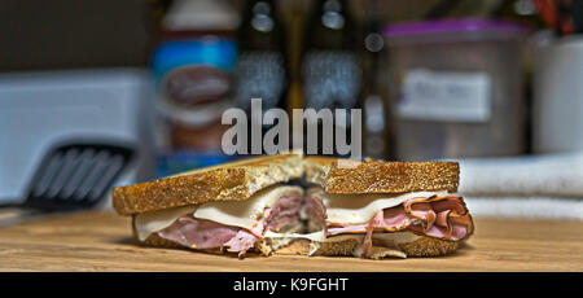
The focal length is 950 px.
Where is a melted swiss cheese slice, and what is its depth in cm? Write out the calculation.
Location: (215, 211)
Endpoints: (136, 226), (302, 194)
Size in pixels = √((302 − 136)² + (226 − 194)²) = 169 px
Real size ≈ 9.4 cm
Distance = focal length × real size ÷ size in pixels = 950 × 9.4 ÷ 169 = 52.8 cm
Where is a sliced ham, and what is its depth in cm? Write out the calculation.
Location: (415, 220)
Endpoints: (327, 231), (469, 215)
Size in pixels = √((469 − 327)² + (231 − 215)²) = 143 px
Real size ≈ 7.7 cm
Distance = focal length × real size ÷ size in pixels = 950 × 7.7 ÷ 143 = 51.2 cm
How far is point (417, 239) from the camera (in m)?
0.508
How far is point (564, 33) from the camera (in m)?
0.785
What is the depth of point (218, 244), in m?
0.524
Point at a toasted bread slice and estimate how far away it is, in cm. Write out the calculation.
Location: (209, 184)
Endpoints: (113, 204), (301, 165)
Size in pixels = √((301 − 113)² + (204 − 165)²) = 192 px
Real size ≈ 10.8 cm
Distance = focal length × real size ÷ size in pixels = 950 × 10.8 ÷ 192 = 53.4 cm
